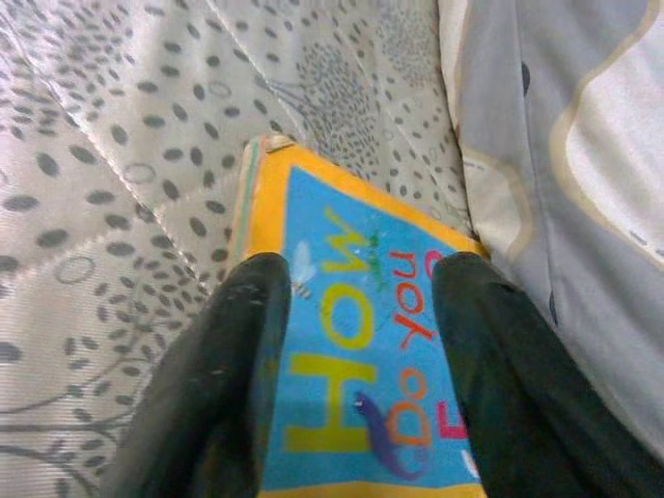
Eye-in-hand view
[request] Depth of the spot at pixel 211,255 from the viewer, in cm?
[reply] approx. 16.7 cm
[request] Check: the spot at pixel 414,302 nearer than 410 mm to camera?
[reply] yes
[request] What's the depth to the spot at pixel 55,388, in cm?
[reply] approx. 12.3 cm
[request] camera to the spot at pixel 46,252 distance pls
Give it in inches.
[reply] approx. 5.3 in
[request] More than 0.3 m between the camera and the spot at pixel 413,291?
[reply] no
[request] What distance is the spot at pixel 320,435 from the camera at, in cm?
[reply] approx. 16.2 cm
